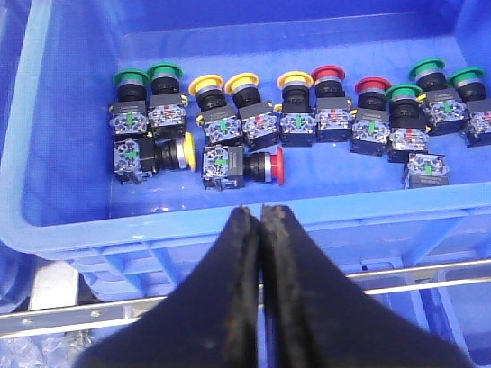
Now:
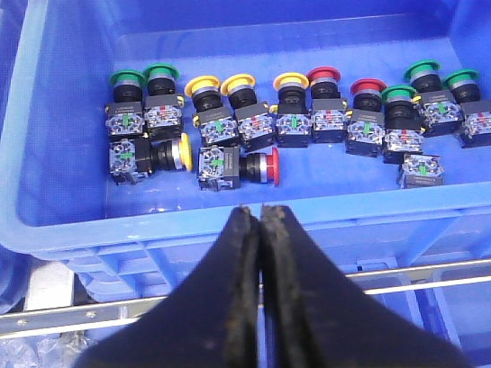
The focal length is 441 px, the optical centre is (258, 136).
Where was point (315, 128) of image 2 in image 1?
[320, 127]
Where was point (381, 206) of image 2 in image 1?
[386, 206]
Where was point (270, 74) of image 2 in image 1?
[275, 73]
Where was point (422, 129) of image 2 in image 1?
[428, 128]
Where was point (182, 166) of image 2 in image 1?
[186, 166]
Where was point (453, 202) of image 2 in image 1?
[459, 202]
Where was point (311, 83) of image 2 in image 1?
[315, 82]
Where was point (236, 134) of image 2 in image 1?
[240, 133]
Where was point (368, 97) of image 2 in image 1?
[373, 96]
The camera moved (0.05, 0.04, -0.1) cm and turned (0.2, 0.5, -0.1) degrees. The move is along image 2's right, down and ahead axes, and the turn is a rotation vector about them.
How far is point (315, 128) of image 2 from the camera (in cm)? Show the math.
In image 1: (320, 127)
Lens distortion: small
Corrected for the turn = (320, 127) rotated by (-0.2, -0.5, 0.1) degrees = (316, 129)
Parallax in x = 316 - 315 = 1 px, too small to triangulate
Depth by eye ≈ 43.8 cm
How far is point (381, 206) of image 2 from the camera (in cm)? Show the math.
In image 1: (386, 206)
Lens distortion: small
Corrected for the turn = (386, 206) rotated by (-0.2, -0.5, 0.1) degrees = (382, 208)
Parallax in y = 208 - 206 = 2 px, too small to triangulate
Depth by eye ≈ 25.5 cm
